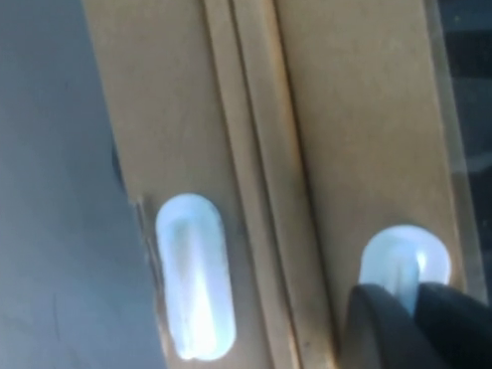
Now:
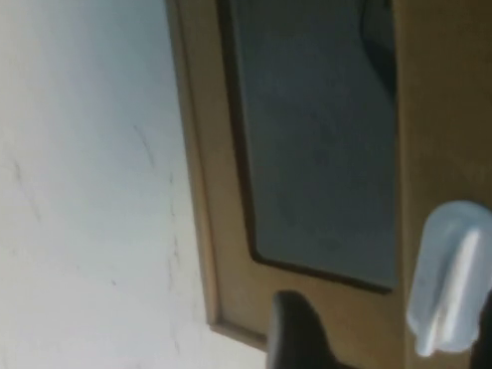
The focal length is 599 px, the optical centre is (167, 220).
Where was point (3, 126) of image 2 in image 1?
out of view
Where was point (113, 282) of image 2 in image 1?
out of view
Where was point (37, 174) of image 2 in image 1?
out of view
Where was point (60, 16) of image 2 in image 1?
out of view
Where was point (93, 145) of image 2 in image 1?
out of view
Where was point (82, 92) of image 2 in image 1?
out of view
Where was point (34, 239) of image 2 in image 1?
out of view
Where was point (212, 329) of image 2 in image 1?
out of view
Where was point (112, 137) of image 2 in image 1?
out of view
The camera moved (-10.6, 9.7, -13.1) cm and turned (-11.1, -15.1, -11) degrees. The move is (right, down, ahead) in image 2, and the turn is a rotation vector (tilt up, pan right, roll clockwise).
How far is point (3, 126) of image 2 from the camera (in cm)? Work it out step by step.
Same point in image 1: out of view, so can't triangulate
Depth by eye ~ 23.5 cm
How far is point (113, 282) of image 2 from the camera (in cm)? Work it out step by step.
Same point in image 1: out of view, so can't triangulate
Depth by eye ~ 28.8 cm
